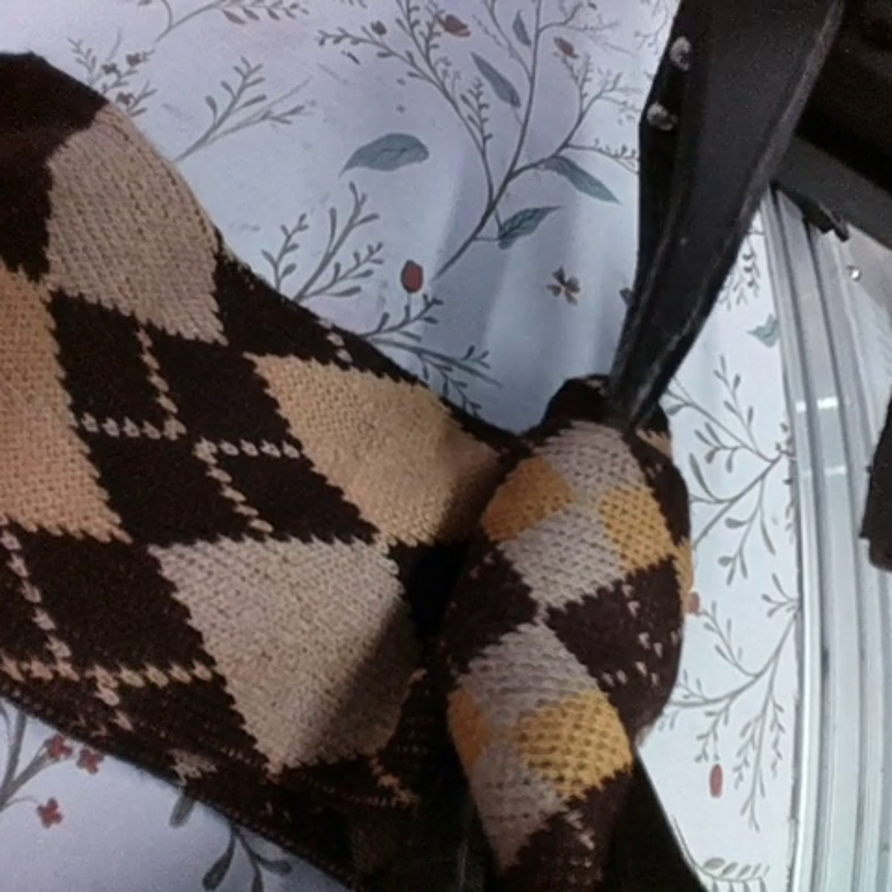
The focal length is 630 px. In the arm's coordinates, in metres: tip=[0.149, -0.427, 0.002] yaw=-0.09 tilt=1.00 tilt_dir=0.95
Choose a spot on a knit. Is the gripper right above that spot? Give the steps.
Knit: at (318, 595)
Spot straight below the gripper: (540, 757)
Offset right in the picture ≈ -0.036 m
Offset up in the picture ≈ 0.024 m
Picture right, in the arm's axes = (cos(yaw), sin(yaw)) = (cos(-0.09), sin(-0.09)) = (0.996, -0.090)
Picture up, in the arm's axes = (-sin(yaw), cos(yaw)) = (0.090, 0.996)
Move = offset right × picture right + offset up × picture up = -0.036 × (0.996, -0.090) + 0.024 × (0.090, 0.996) = (-0.034, 0.027) m
Goal = tip + move = (0.149, -0.427) + (-0.034, 0.027) = (0.115, -0.400) m
Length of the move = √((-0.034)² + 0.027²) = 0.043 m
Lined up (within 0.02 m)? 0.043 ≥ 0.02, so no
